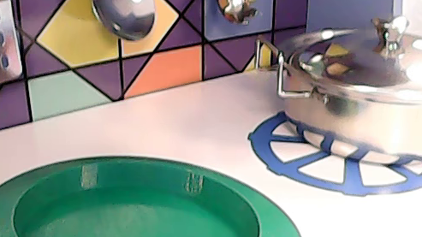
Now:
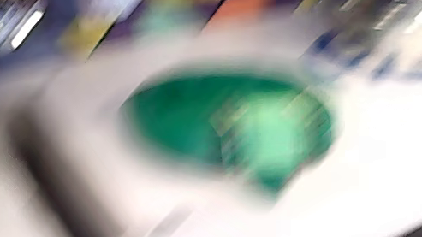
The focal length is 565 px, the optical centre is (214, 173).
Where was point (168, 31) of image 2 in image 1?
[65, 96]
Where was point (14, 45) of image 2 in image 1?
out of view
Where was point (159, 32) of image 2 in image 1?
[54, 98]
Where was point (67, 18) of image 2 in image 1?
out of view
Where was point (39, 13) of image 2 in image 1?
out of view
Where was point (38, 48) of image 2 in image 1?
out of view
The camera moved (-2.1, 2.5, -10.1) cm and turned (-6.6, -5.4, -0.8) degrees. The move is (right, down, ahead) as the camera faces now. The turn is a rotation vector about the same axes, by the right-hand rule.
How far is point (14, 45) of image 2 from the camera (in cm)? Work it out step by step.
In image 1: out of view, so can't triangulate
Depth ≈ 34.4 cm
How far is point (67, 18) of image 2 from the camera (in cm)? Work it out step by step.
In image 1: out of view, so can't triangulate
Depth ≈ 37.2 cm
